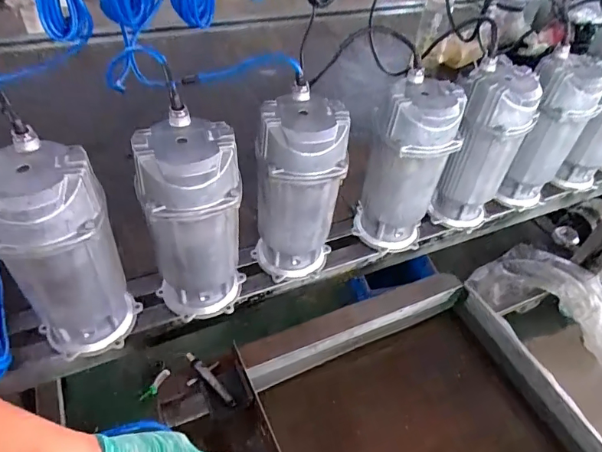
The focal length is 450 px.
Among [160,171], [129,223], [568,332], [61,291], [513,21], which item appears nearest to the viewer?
[160,171]

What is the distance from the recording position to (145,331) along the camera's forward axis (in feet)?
2.329

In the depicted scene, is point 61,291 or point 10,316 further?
point 10,316

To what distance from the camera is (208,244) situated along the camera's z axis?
603mm

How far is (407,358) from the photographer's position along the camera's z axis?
80.4cm

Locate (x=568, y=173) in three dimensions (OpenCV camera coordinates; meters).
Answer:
(0.591, -0.116, 1.002)

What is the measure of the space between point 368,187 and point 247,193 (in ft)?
1.042

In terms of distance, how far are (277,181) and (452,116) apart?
276 mm

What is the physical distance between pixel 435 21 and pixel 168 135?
1110 millimetres

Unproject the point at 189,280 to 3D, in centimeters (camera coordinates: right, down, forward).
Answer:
(-17.1, 8.4, 69.6)

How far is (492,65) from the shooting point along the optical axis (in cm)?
75.2

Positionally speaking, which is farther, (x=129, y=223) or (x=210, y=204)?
(x=129, y=223)

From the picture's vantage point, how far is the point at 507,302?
1.702 metres

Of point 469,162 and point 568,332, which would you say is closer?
point 469,162

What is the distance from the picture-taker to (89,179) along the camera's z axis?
0.531 meters

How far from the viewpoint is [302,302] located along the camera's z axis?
2.766ft

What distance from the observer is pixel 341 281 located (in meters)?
0.853

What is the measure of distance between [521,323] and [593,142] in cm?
104.2

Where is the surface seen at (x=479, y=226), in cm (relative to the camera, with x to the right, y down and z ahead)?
(37.3, 0.1, 94.6)

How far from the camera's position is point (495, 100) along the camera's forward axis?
72.6 cm

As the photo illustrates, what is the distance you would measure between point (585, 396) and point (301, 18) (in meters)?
1.747

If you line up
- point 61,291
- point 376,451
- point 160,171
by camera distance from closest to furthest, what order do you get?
point 160,171, point 61,291, point 376,451

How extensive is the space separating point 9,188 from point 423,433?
0.698 metres
